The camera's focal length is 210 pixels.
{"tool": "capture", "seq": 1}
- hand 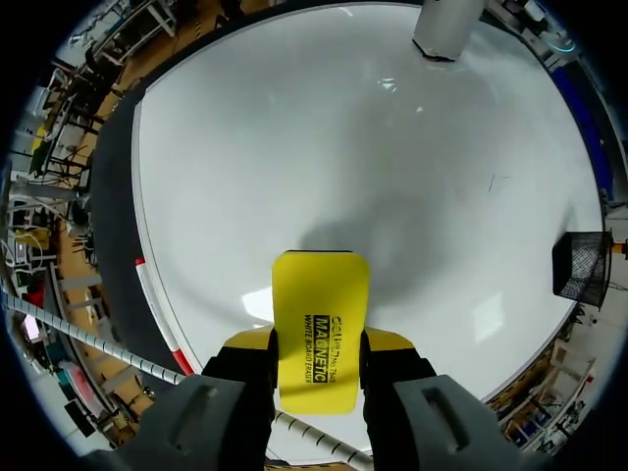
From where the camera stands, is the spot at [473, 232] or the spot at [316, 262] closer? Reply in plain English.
That would be the spot at [316, 262].
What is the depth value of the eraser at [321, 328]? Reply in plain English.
The eraser at [321, 328] sits about 0.093 m away.
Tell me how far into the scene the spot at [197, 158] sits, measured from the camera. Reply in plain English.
Estimated at 0.155 m.
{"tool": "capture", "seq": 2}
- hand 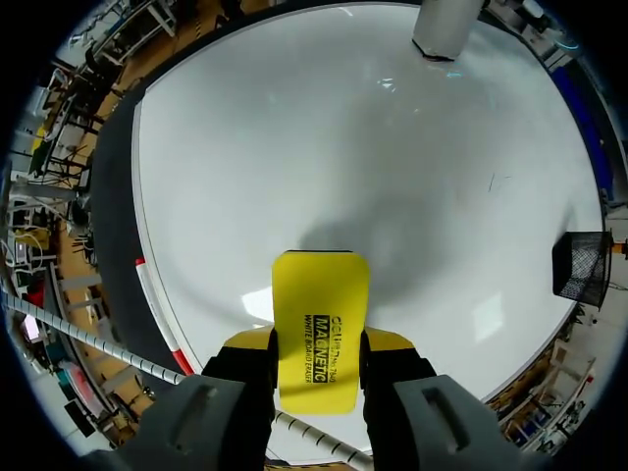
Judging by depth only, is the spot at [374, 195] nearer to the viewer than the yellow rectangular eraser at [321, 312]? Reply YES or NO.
NO
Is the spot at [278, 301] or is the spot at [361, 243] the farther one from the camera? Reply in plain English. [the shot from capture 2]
I'd go with the spot at [361, 243].
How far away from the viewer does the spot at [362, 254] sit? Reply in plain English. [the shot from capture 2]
It's about 0.148 m away.
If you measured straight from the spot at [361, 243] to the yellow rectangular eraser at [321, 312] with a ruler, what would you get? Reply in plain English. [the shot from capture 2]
My estimate is 0.069 m.
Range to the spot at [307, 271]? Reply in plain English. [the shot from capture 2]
Around 0.096 m.
